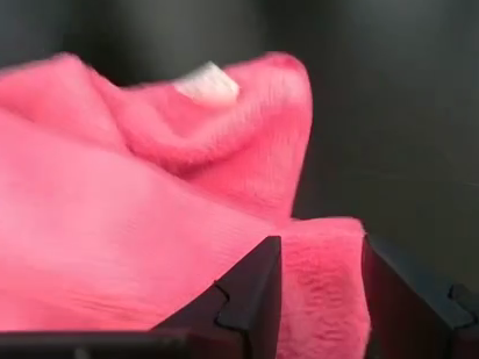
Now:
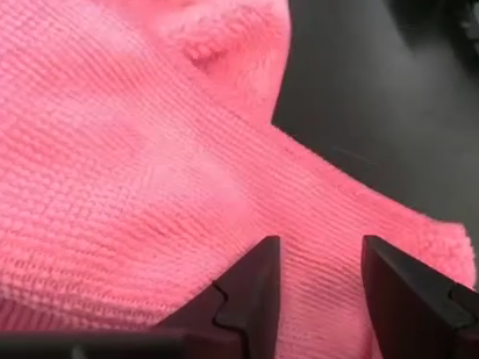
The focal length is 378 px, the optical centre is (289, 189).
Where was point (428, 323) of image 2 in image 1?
on the gripper
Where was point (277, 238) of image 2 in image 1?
on the gripper
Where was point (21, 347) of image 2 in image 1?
on the gripper
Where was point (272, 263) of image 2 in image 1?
on the gripper
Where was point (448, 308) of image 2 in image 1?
on the gripper
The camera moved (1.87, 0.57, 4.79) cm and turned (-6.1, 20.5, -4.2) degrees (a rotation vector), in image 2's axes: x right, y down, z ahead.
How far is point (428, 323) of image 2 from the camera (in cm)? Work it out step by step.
Same point in image 1: it moves with the camera, so can't triangulate
Estimated depth ≈ 6.7 cm
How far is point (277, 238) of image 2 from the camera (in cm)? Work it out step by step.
Same point in image 1: it moves with the camera, so can't triangulate
Estimated depth ≈ 10.3 cm
